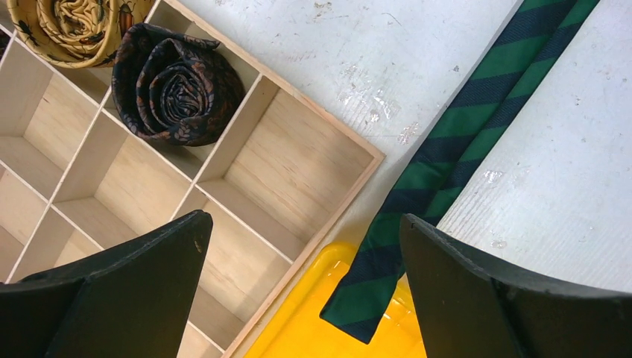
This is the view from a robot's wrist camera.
Operator: Is the gap between the camera and the spot at (477, 238) smaller than 12 centimetres?
Robot: No
Operator: Depth estimate for the spot at (237, 145), please.
Robot: Looks like 29.5 centimetres.
Operator: Which one's further back, the spot at (30, 195) or the spot at (184, 114)?
Robot: The spot at (30, 195) sits farther back.
Operator: The spot at (54, 20) — depth?
Robot: Roughly 28.0 centimetres from the viewpoint.
Operator: Report the depth value at the spot at (451, 321).
Robot: It's roughly 9.1 centimetres from the lens.
Operator: Give the depth of the spot at (273, 80) relative to the camera.
Robot: Depth: 24.9 centimetres.
